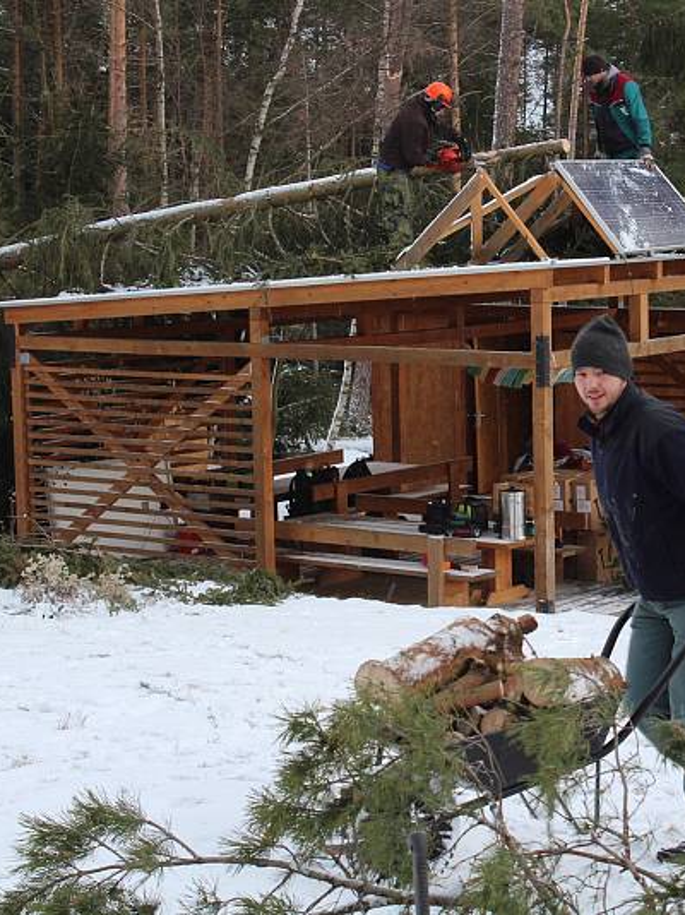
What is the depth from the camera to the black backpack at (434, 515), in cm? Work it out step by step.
Opposite edges: (436, 496), (436, 535)
Physical size across the view ≈ 30.7 cm
Size in the image = 535 - 496 = 39 px
Focal length ≈ 1660 px
Distance from the camera = focal length * physical size / size in the image = 1660 * 30.7 / 39 = 1306.7 cm
